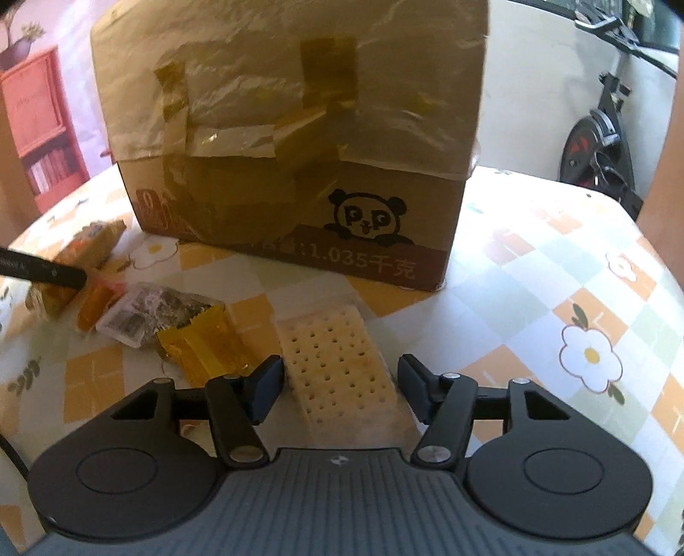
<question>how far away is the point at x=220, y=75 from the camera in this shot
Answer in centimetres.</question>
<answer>14.8 cm</answer>
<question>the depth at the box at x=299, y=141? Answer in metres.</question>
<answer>0.138 m</answer>
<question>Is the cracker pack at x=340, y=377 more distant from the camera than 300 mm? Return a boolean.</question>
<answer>false</answer>
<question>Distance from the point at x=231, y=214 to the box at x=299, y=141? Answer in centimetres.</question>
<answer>8.4 cm</answer>
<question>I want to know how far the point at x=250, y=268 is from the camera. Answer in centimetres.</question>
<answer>23.4 cm</answer>
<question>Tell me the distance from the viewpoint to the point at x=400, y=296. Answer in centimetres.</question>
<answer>20.8 cm</answer>
